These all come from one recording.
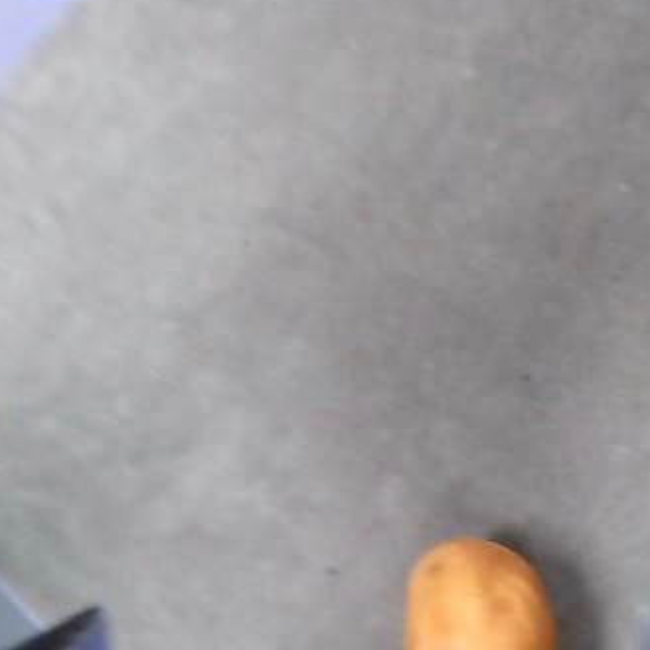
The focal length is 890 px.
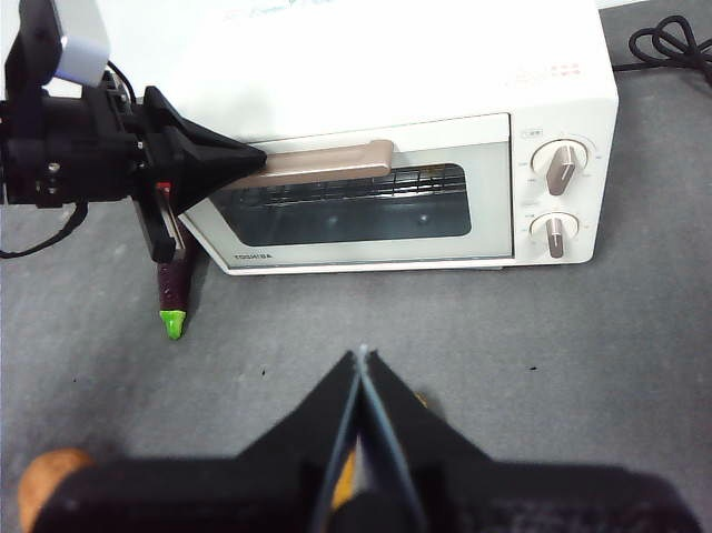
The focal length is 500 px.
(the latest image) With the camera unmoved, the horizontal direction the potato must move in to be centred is right.
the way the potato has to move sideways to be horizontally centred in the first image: left.
